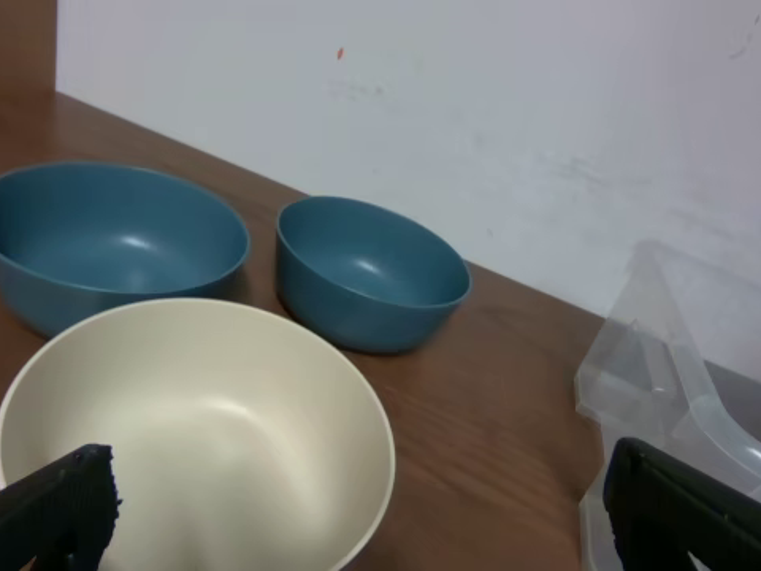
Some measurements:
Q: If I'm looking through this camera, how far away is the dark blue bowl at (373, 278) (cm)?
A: 49.2
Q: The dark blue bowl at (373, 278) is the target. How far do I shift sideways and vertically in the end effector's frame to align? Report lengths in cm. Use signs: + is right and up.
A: [2.1, -13.7]
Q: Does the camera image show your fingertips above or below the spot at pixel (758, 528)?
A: above
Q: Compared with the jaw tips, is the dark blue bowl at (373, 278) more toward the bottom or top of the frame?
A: top
